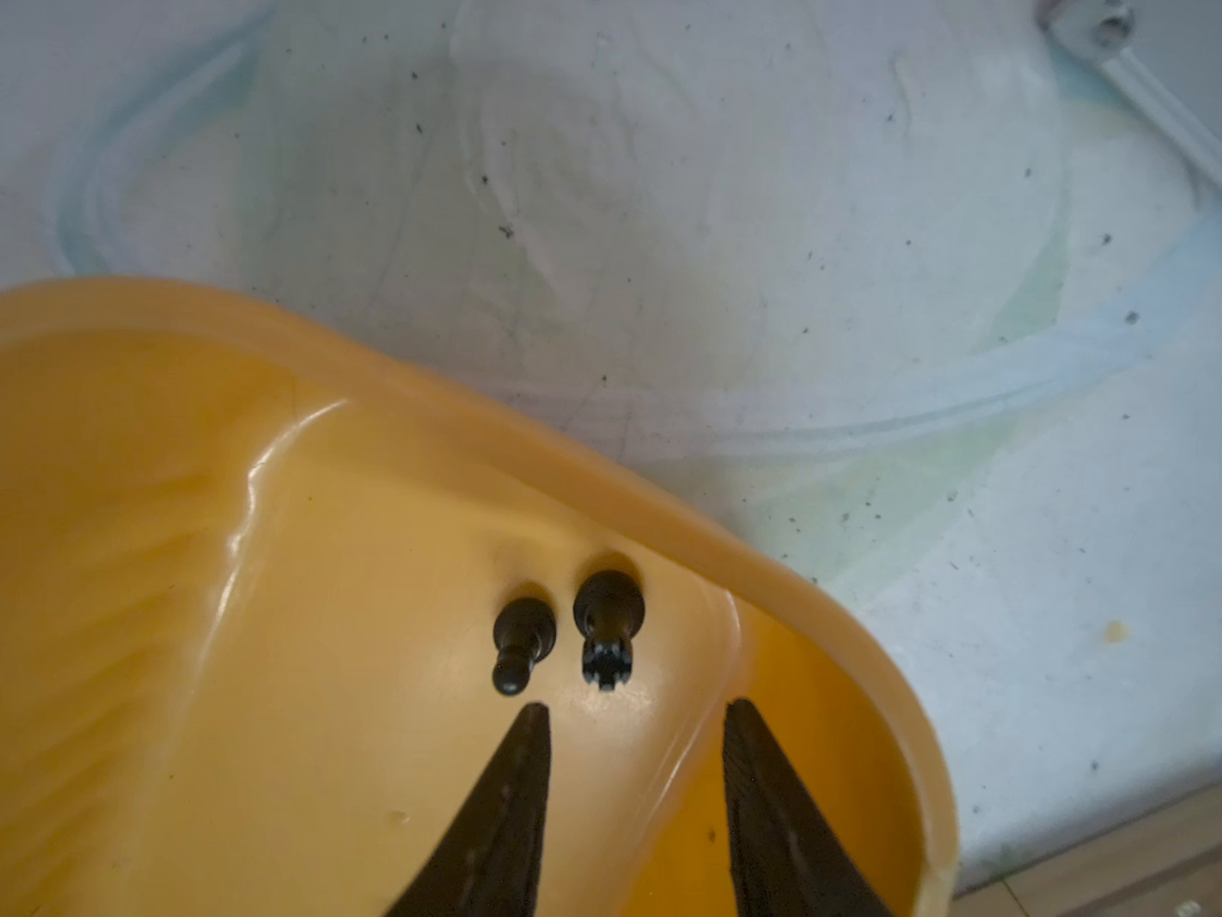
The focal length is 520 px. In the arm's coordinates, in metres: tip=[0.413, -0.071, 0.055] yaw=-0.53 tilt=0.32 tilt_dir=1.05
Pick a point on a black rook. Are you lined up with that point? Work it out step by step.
Black rook: pixel (606, 627)
Where the gripper would land: (636, 639)
Gap right in the picture ~ -0.006 m
Gap up in the picture ~ 0.010 m
Picture right, in the arm's axes = (cos(yaw), sin(yaw)) = (cos(-0.53), sin(-0.53)) = (0.863, -0.506)
Picture up, in the arm's axes = (-sin(yaw), cos(yaw)) = (0.506, 0.863)
Move = gap right * picture right + gap up * picture up = -0.006 * (0.863, -0.506) + 0.010 * (0.506, 0.863) = (0.000, 0.012) m
New position = tip + move = (0.413, -0.071) + (0.000, 0.012) = (0.413, -0.059) m
Distance to move = sqrt(0.000**2 + 0.012**2) = 0.012 m
Lined up (within 0.02 m)? 0.012 < 0.02, so yes
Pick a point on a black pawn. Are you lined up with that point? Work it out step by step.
Black pawn: pixel (518, 643)
Where the gripper would land: (636, 639)
Gap right in the picture ~ -0.028 m
Gap up in the picture ~ 0.002 m
Picture right, in the arm's axes = (cos(yaw), sin(yaw)) = (cos(-0.53), sin(-0.53)) = (0.863, -0.506)
Picture up, in the arm's axes = (-sin(yaw), cos(yaw)) = (0.506, 0.863)
Move = gap right * picture right + gap up * picture up = -0.028 * (0.863, -0.506) + 0.002 * (0.506, 0.863) = (-0.023, 0.016) m
New position = tip + move = (0.413, -0.071) + (-0.023, 0.016) = (0.390, -0.055) m
Distance to move = sqrt((-0.023)**2 + 0.016**2) = 0.028 m
Lined up (within 0.02 m)? 0.028 >= 0.02, so no
